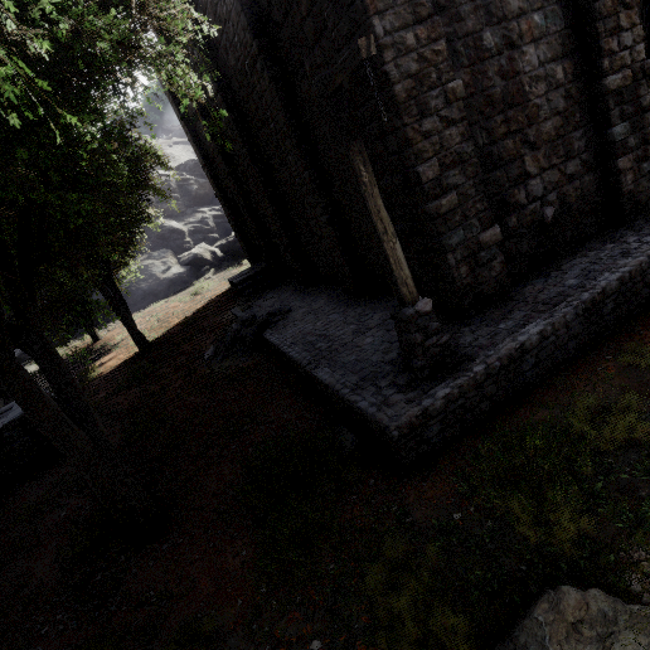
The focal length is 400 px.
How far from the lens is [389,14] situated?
257 inches

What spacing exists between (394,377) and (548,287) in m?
3.64

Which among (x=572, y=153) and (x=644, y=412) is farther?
(x=572, y=153)

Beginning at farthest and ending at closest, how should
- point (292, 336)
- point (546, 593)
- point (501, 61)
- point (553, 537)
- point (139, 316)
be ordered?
point (139, 316) → point (292, 336) → point (501, 61) → point (553, 537) → point (546, 593)

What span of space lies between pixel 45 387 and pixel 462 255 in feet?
63.4

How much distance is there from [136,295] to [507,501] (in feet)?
99.3

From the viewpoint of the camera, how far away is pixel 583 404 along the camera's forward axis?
5.62 m

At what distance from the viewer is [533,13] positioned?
7829mm

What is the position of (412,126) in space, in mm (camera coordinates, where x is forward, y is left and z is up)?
(6987, -1497, 3374)

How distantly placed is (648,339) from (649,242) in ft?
8.11

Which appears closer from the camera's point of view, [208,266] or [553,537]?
[553,537]

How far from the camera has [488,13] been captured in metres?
7.47

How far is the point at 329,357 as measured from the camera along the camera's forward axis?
9426 millimetres

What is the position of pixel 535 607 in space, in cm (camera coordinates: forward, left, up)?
(339, -182, -244)

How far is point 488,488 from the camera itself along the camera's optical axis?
473 centimetres

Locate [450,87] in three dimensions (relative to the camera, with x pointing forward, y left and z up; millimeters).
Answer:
(7029, -2150, 4055)

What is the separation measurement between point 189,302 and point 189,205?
15.9 m

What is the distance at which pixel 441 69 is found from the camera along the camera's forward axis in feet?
23.0

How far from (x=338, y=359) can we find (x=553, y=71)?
7.31m

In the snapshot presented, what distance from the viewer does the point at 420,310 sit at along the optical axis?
6.57 m

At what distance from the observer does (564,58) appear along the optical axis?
826cm

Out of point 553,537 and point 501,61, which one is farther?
point 501,61

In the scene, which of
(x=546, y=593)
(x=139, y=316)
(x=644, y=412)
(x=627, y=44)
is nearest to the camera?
(x=546, y=593)
